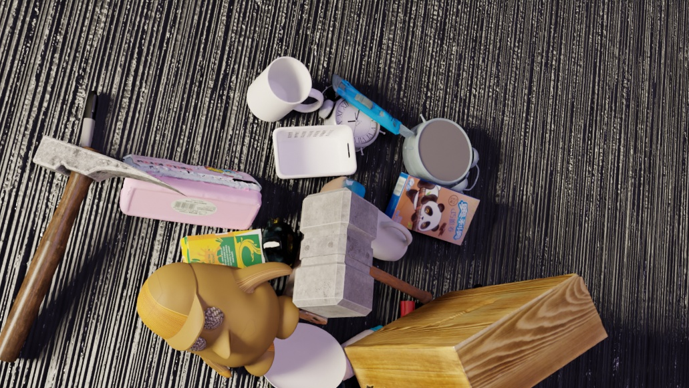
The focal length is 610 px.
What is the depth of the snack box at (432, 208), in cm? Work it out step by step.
Edge pixels: (391, 195), (470, 223)
True span across the line of sight ≈ 14.5 cm
Apparent span = sqrt((470 - 391)^2 + (223 - 195)^2) = 84 px
Distance = focal length * true span / apparent span = 610 * 14.5 / 84 = 105.3 cm
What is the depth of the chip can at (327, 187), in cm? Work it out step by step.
Edge pixels: (345, 176), (302, 319)
True span across the line of sight ≈ 23.5 cm
Apparent span = sqrt((345 - 302)^2 + (319 - 176)^2) = 149 px
Distance = focal length * true span / apparent span = 610 * 23.5 / 149 = 96.2 cm
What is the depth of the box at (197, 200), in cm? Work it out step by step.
Edge pixels: (123, 183), (261, 204)
True span across the line of sight ≈ 20.5 cm
Apparent span = sqrt((261 - 123)^2 + (204 - 183)^2) = 140 px
Distance = focal length * true span / apparent span = 610 * 20.5 / 140 = 89.3 cm
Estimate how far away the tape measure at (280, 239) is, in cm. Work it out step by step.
Edge pixels: (278, 218), (278, 262)
True span across the line of sight ≈ 6.7 cm
Apparent span = 262 - 218 = 44 px
Distance = focal length * true span / apparent span = 610 * 6.7 / 44 = 92.9 cm
